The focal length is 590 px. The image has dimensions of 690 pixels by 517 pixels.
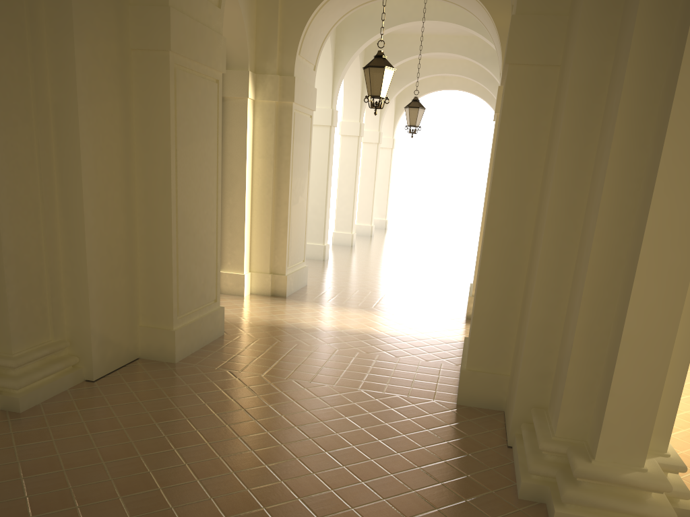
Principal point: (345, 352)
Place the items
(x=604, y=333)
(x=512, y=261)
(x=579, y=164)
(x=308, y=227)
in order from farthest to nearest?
(x=308, y=227)
(x=512, y=261)
(x=579, y=164)
(x=604, y=333)

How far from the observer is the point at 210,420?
19.2ft

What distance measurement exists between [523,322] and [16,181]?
506cm

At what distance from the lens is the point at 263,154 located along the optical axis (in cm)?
1091

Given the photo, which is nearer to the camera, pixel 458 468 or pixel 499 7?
pixel 458 468

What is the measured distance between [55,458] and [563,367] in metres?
4.30

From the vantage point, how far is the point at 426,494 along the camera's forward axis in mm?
4803

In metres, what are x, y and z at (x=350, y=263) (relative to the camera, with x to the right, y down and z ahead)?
(0.14, -2.49, 16.47)

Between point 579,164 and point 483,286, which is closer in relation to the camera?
point 579,164

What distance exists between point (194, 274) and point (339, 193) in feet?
42.7

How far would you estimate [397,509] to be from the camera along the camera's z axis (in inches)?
179

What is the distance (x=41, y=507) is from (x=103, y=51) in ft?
15.0

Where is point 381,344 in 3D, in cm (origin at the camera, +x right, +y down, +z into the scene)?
(56, -12, 892)

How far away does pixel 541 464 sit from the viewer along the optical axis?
4.81 m

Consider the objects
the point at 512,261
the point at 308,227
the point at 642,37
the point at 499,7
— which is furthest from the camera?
the point at 308,227

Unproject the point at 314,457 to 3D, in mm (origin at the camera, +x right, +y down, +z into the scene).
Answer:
(-274, 939, 5277)

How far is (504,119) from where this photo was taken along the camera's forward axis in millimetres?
5894

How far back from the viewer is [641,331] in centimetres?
417

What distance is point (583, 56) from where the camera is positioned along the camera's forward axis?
4740 millimetres

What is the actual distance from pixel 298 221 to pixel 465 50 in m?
9.93

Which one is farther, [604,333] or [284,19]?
[284,19]

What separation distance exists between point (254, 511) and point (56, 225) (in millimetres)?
3843

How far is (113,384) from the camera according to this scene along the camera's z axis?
661 centimetres
